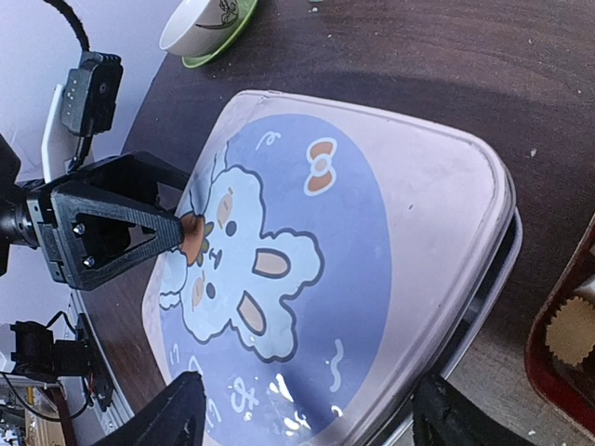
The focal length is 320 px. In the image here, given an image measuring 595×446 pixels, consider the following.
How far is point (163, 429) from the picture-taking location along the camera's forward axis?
0.209ft

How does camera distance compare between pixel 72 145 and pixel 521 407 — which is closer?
pixel 521 407

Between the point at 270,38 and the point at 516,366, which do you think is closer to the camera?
the point at 516,366

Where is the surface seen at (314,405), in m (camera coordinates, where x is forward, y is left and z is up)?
(0.091, -0.004, -0.060)

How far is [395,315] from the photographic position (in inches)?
3.32

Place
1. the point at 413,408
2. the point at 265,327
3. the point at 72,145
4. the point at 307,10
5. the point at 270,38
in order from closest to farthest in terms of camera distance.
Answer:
the point at 413,408 < the point at 265,327 < the point at 72,145 < the point at 307,10 < the point at 270,38

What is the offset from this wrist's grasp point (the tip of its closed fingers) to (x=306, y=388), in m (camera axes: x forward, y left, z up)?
(0.002, 0.000, -0.001)

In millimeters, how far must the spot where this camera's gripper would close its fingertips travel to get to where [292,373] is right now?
9

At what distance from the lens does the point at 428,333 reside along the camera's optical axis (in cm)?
7.7

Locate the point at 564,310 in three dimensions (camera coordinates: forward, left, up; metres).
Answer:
(0.101, -0.116, -0.040)

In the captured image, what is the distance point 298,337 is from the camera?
102mm

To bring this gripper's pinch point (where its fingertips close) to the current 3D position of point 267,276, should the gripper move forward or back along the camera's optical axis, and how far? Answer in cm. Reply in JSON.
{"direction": "forward", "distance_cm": 2.8}

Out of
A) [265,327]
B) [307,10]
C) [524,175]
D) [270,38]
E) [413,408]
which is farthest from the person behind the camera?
[270,38]

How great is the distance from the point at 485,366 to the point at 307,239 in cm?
11.9

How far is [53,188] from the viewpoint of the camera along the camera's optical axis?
0.505ft

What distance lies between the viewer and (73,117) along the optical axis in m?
0.154

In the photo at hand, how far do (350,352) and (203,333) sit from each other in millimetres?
80

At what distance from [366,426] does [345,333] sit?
31 millimetres

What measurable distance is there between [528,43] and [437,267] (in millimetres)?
183

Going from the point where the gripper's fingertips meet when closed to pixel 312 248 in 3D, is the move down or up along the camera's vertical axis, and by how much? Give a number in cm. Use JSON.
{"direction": "up", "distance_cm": 4.5}

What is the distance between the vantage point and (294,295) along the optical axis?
109 millimetres

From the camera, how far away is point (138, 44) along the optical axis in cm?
49.8

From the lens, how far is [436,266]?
0.265 feet

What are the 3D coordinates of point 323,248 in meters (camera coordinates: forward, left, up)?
(0.107, -0.007, -0.009)

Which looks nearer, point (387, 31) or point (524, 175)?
point (524, 175)

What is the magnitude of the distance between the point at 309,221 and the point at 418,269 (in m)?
0.045

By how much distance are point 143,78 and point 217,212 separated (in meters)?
0.543
